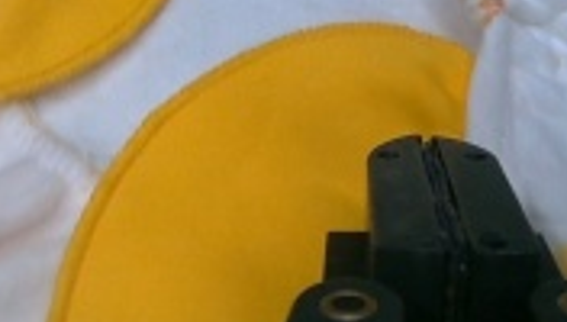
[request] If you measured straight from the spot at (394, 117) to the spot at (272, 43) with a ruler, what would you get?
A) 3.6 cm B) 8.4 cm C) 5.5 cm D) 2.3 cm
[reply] A)
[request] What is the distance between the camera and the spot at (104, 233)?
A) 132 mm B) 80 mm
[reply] A)
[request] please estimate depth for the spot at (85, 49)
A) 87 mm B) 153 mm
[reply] B)
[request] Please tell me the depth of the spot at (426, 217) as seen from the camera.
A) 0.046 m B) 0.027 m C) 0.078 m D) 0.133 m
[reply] C)
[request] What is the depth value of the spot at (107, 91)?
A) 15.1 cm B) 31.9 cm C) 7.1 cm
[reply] A)
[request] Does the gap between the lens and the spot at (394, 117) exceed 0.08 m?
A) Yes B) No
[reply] A)
